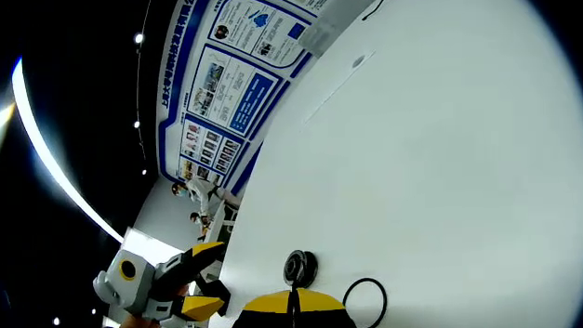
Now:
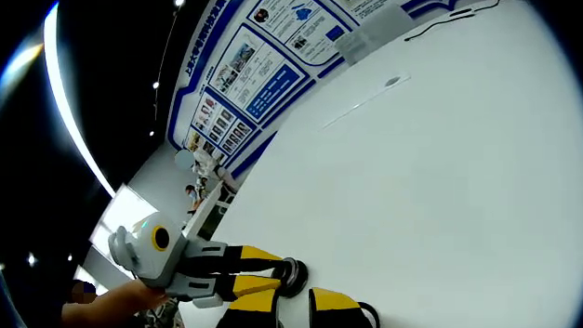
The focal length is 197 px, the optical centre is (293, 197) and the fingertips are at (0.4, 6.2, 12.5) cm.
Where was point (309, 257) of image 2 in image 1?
[317, 248]
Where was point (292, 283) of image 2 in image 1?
[302, 276]
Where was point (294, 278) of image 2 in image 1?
[303, 270]
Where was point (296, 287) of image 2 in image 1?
[306, 279]
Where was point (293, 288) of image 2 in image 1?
[304, 281]
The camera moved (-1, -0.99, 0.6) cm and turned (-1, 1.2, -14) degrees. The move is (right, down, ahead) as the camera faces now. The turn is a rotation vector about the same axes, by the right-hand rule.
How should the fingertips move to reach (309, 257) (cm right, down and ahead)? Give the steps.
In image 1: (317, 248)
Lens distortion: small
With the camera's turn undone = (317, 248) rotated by (1, -1.2, 14) degrees = (300, 248)
Parallax in x = 300 - 309 = -9 px, too small to triangulate
Estimated depth ≈ 21.3 cm
Right of the camera ≈ 1.7 cm
Down from the camera ≈ 6.7 cm
From the fingertips = (right, down, depth) - fingertips = (1.7, 6.7, 21.3) - (0.4, 6.2, 12.5) = (1.3, 0.5, 8.8) cm
Between the fingers? no
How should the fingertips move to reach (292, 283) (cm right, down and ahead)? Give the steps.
In image 1: (302, 276)
Lens distortion: too large to triangulate
Estimated depth ≈ 18.2 cm
Right of the camera ≈ -0.2 cm
Down from the camera ≈ 8.5 cm
From the fingertips = (right, down, depth) - fingertips = (-0.2, 8.5, 18.2) - (0.4, 6.2, 12.5) = (-0.6, 2.3, 5.7) cm
Between the fingers? no
